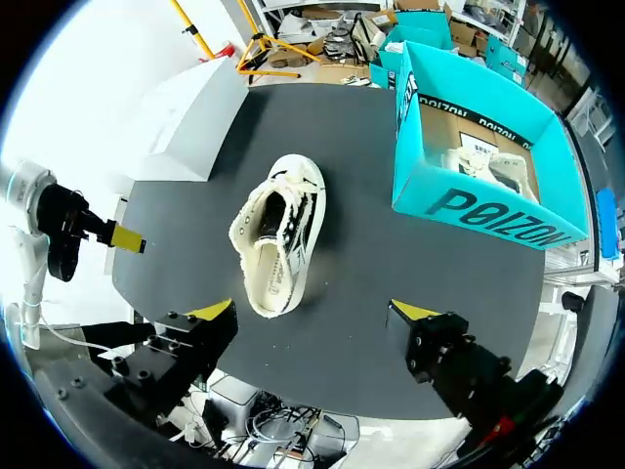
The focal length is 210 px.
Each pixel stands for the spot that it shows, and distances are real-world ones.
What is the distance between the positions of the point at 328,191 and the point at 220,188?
228mm

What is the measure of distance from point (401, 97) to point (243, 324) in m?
0.49

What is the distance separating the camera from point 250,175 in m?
0.39

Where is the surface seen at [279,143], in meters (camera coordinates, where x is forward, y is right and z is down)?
(0.390, -0.070, -0.184)

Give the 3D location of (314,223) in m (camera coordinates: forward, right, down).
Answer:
(0.316, 0.001, -0.015)

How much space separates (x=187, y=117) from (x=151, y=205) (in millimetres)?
288

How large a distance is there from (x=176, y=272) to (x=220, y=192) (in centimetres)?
20.2

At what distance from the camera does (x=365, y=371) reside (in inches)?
10.85

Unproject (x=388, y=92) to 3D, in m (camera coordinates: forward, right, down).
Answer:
(0.373, 0.172, -0.326)

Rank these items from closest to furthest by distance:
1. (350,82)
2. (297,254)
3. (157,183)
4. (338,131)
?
(297,254) → (338,131) → (157,183) → (350,82)

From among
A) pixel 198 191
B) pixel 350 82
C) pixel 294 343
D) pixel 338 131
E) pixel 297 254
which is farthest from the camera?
pixel 350 82

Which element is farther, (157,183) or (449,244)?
(157,183)

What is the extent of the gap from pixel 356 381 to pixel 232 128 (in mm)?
593

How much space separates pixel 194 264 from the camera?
0.37 metres

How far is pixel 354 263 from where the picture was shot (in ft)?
1.04

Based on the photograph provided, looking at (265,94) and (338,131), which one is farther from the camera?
(265,94)

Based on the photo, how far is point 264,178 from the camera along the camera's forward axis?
1.240 feet

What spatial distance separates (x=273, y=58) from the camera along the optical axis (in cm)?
149.3

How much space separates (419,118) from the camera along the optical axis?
17.9cm

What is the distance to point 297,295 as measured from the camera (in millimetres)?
307

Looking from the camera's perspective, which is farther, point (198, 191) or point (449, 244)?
point (198, 191)

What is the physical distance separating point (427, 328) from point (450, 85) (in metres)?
0.45

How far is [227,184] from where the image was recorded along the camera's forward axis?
39.2 cm
